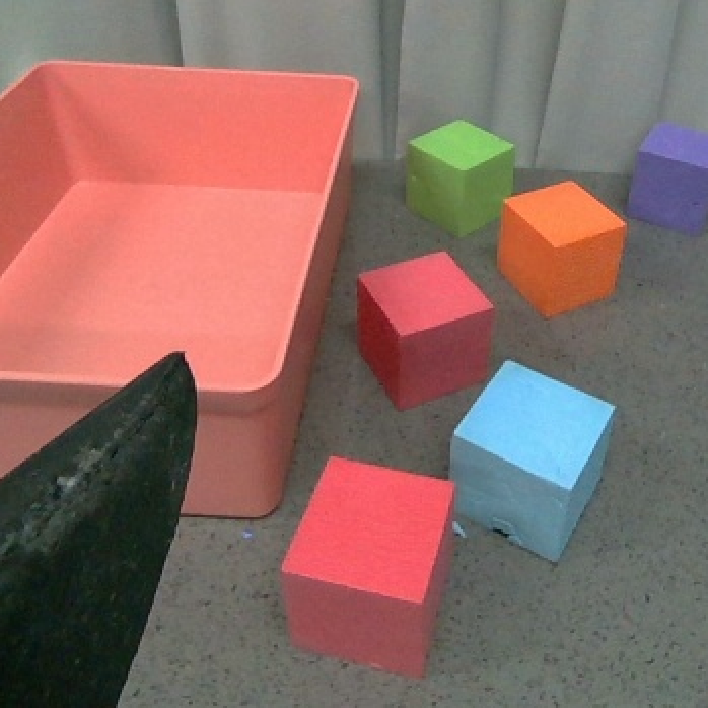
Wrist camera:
- How far would my fingertips travel in a straight line to get to the block seen at (366, 564) (inches)? Digits only.
= 9.9
